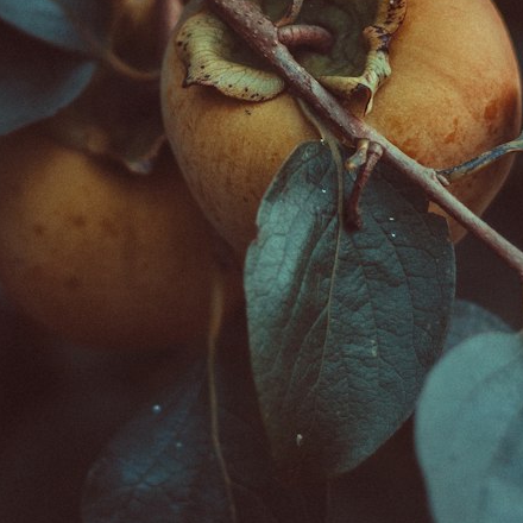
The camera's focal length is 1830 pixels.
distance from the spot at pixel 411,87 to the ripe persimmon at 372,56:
0.9cm
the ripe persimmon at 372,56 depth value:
33.6cm
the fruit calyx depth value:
36.6cm
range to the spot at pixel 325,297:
31.2cm
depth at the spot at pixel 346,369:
30.9cm
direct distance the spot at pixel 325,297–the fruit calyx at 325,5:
7.4cm
